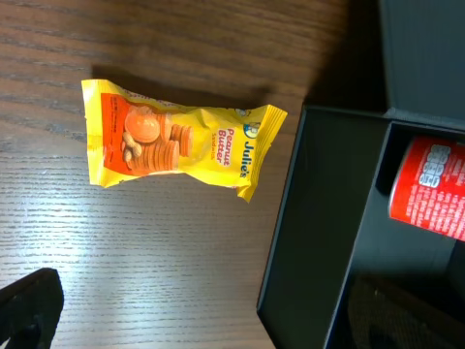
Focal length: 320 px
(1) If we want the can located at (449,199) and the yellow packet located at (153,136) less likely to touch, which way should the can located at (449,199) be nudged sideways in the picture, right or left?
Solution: Right.
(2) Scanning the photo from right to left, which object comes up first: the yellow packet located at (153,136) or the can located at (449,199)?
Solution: The can.
